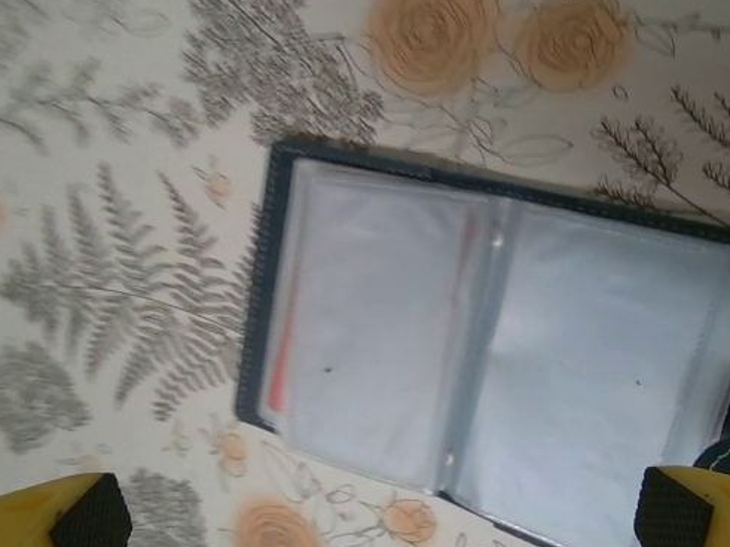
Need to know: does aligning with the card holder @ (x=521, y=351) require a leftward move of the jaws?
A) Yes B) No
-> B) No
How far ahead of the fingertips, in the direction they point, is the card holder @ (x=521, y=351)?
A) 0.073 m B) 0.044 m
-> A) 0.073 m
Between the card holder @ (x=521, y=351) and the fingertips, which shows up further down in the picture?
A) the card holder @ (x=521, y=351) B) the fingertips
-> B) the fingertips
